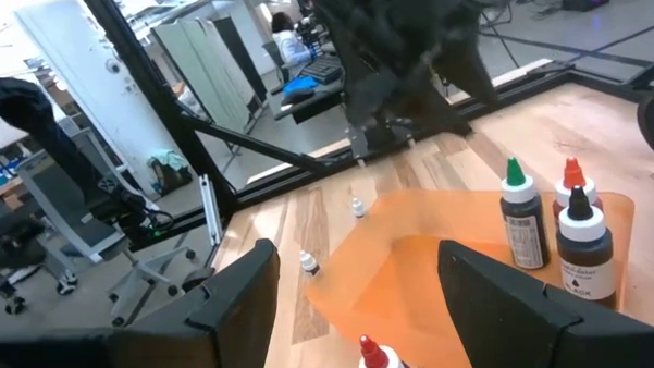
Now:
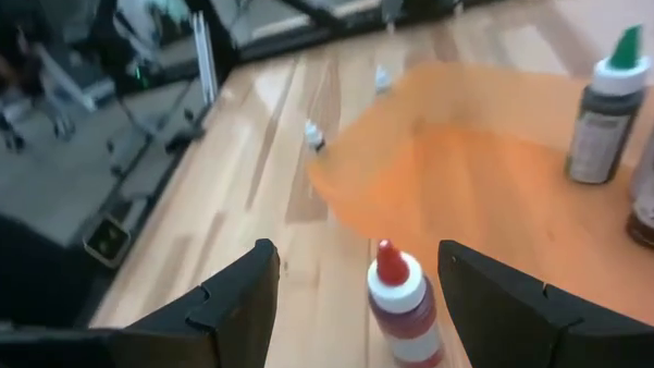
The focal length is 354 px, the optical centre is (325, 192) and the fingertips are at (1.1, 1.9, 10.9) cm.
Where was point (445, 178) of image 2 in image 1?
[421, 281]
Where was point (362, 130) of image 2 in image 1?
[349, 251]
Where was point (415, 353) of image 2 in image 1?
out of view
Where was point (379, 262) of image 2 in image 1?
[364, 356]
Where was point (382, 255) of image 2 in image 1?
[364, 348]
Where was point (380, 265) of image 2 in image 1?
[365, 357]
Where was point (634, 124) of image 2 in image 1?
[543, 220]
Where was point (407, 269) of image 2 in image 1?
[386, 358]
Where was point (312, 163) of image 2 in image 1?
[310, 286]
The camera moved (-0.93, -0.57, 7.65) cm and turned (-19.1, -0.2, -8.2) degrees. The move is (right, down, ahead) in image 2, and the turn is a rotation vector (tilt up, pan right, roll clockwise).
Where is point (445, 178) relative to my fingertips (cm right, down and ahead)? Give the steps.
Match in image 1: (421, 281)
Lens distortion: small
Without the rotation = (421, 281) rotated by (19.1, 0.2, 8.2) degrees = (414, 174)
Shift in x = 414 - 445 = -31 px
Pixels from centre = 414 - 325 = 89 px
Depth = (focal length * move right - pixels from centre * move ahead) / shift = (354 * (-0.93) - 89 * 7.65) / (-31) = (-329.22 - 680.85) / (-31) = -1010.07 / (-31) = 32.6 cm
Right of the camera = (x - centre x) * depth / focal length = (445 - 325) * 32.6 / 354 = 11.1 cm
Down from the camera = (y - centre y) * depth / focal length = (178 - 192) * 32.6 / 354 = -1.3 cm
Offset = (right, down, depth) - fingertips = (11.1, -1.3, 32.6) - (1.1, 1.9, 10.9) = (10.0, -3.2, 21.7) cm
Between the fingers? no
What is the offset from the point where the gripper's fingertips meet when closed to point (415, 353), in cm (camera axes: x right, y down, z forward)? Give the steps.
Match in image 1: out of view, so can't triangulate
Depth ~ 20.2 cm
Right of the camera = (x - centre x) * depth / focal length = (415 - 325) * 20.2 / 354 = 5.1 cm
Down from the camera = (y - centre y) * depth / focal length = (353 - 192) * 20.2 / 354 = 9.2 cm
Offset = (right, down, depth) - fingertips = (5.1, 9.2, 20.2) - (1.1, 1.9, 10.9) = (4.0, 7.3, 9.3) cm
Between the fingers? no
